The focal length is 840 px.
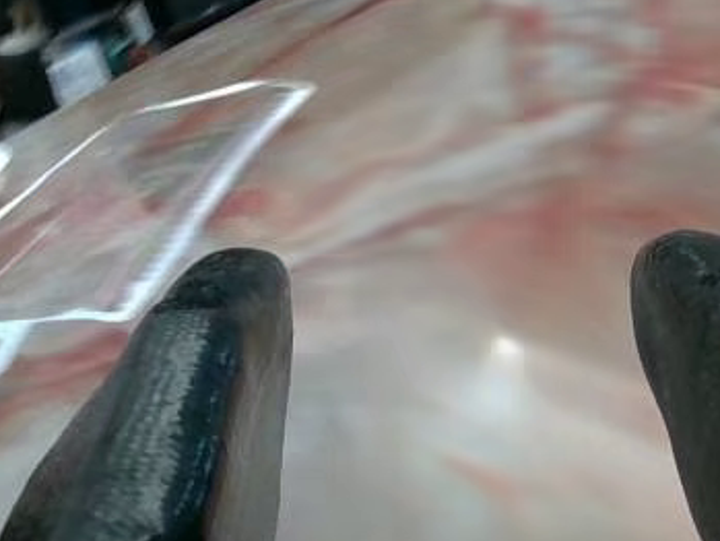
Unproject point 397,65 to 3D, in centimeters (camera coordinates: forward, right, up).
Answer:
(40.4, 1.7, 9.7)

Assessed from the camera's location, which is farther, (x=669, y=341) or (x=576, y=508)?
(x=576, y=508)

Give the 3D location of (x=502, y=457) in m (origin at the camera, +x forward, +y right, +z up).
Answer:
(0.164, 0.028, -0.037)

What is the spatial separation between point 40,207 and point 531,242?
24.0cm

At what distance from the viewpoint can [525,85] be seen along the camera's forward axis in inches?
12.98

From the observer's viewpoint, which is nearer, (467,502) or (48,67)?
(467,502)

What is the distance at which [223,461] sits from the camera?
6.1cm

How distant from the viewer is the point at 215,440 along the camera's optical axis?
61mm

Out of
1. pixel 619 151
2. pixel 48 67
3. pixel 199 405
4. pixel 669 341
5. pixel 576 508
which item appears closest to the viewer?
pixel 199 405

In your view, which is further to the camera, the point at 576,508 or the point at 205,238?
the point at 205,238

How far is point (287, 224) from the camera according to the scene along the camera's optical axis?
0.945ft

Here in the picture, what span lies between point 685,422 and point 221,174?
0.278 metres

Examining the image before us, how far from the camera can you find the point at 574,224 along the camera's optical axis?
232 millimetres

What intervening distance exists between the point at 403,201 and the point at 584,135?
0.064 meters

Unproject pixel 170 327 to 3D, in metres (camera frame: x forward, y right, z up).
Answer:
(0.071, -0.016, -0.005)

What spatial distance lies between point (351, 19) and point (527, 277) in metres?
0.331

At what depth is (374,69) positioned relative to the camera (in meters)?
0.408

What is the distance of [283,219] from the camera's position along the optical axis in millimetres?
292

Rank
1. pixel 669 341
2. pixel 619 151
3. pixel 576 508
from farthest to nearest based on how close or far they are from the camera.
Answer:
pixel 619 151
pixel 576 508
pixel 669 341

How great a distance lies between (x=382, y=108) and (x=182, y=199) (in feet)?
0.303

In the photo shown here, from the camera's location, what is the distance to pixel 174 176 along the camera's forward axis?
1.160ft

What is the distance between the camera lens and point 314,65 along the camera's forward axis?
0.449 metres
